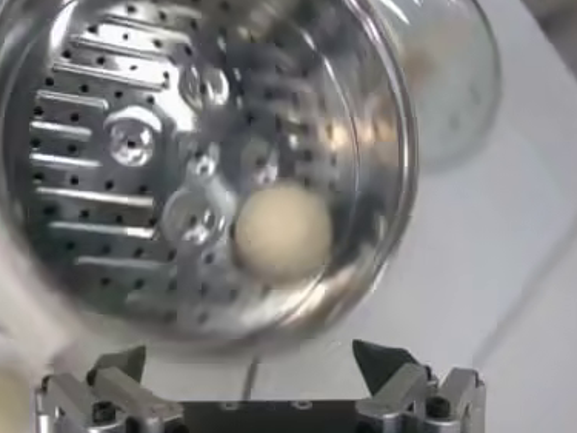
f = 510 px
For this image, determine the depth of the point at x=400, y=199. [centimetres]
It's about 37.6 cm away.
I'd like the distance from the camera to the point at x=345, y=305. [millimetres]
Roughly 338 mm from the viewpoint.
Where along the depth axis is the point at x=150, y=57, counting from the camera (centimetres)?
That's 37.8 cm.
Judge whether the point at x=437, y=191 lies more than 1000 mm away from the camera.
No.
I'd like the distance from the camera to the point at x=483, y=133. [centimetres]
It's roughly 69.7 cm from the lens.
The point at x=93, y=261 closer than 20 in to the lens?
Yes.
